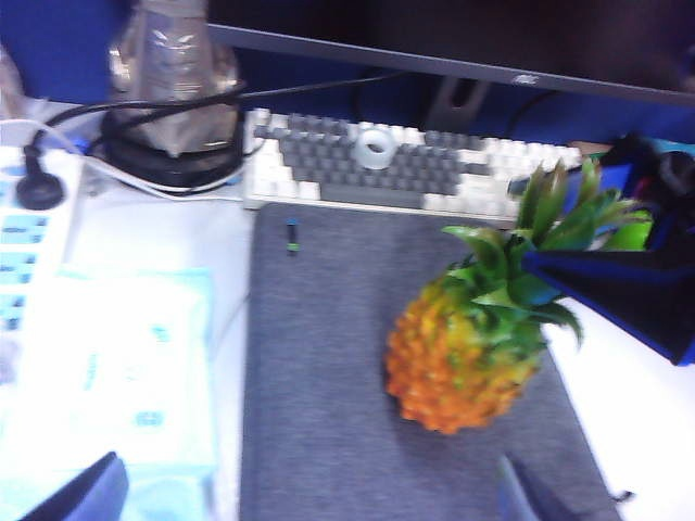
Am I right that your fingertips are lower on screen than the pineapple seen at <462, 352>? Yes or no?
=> yes
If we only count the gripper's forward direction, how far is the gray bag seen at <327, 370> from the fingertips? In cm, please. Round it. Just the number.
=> 23
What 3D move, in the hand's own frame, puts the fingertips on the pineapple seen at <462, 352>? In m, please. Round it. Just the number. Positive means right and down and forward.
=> 0.07, 0.12, 0.18
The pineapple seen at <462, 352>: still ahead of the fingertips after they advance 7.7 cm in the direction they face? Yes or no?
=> yes
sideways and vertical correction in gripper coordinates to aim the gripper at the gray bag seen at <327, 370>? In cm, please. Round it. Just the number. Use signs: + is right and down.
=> -2, 18
